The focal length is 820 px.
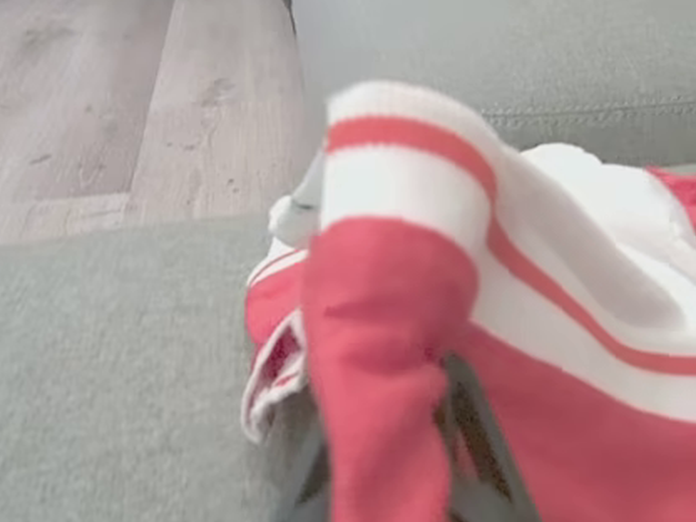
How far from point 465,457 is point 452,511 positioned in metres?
0.01

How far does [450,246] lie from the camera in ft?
0.31

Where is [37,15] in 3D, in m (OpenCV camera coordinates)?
(-0.706, -0.559, 1.942)

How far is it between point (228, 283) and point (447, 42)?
1.172ft

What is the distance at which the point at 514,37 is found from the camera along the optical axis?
0.57 meters

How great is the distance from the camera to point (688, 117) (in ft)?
1.71

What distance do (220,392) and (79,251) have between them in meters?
0.12

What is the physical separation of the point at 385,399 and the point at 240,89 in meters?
1.46

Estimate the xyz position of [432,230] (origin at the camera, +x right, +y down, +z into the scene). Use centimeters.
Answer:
(1.0, -0.3, 9.3)

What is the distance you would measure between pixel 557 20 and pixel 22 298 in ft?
1.43

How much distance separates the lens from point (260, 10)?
6.264 feet

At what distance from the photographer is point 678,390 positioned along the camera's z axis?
0.416ft

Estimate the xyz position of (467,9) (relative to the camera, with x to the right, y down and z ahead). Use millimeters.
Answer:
(91, -191, 628)

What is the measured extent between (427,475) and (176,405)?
15.8 cm

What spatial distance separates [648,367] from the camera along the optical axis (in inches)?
4.93

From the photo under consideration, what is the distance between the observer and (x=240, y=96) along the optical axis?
1.47m

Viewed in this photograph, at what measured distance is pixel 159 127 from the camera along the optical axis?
1.36m

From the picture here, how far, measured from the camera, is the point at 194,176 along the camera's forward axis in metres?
1.21
